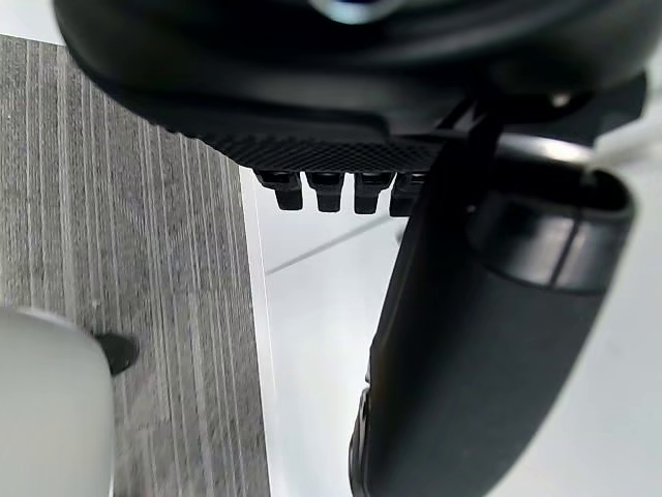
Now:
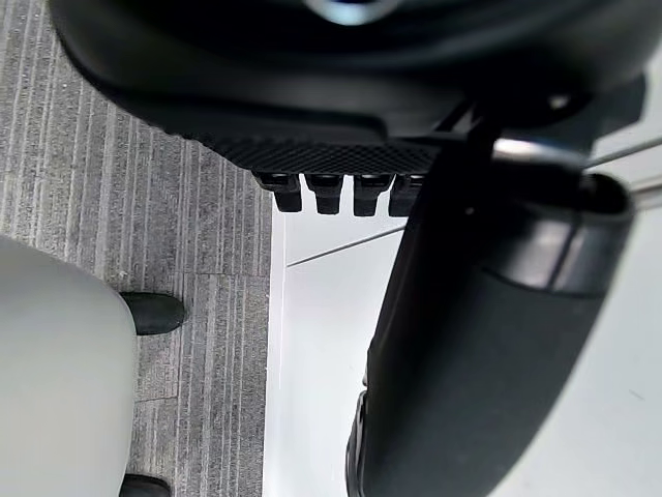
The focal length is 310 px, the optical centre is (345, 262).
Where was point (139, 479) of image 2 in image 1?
out of view
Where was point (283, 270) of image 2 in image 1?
[263, 279]
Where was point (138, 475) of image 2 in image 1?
out of view
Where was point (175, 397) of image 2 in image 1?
[168, 420]
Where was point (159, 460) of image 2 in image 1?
[161, 486]
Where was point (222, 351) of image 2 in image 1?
[211, 367]
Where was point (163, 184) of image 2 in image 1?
[127, 206]
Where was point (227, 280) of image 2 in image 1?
[206, 295]
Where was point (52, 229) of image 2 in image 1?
[14, 267]
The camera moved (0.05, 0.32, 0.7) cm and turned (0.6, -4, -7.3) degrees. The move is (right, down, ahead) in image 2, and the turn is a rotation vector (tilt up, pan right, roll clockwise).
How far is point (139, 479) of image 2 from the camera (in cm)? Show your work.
Match in image 1: out of view, so can't triangulate
Depth ≈ 50.2 cm
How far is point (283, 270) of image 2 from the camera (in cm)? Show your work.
Match in image 1: (263, 279)
Lens distortion: small
With the camera's turn undone = (263, 279) rotated by (-0.6, 4, 7.3) degrees = (284, 273)
Disparity in y = 273 − 270 = 3 px, too small to triangulate
Depth ≈ 54.9 cm
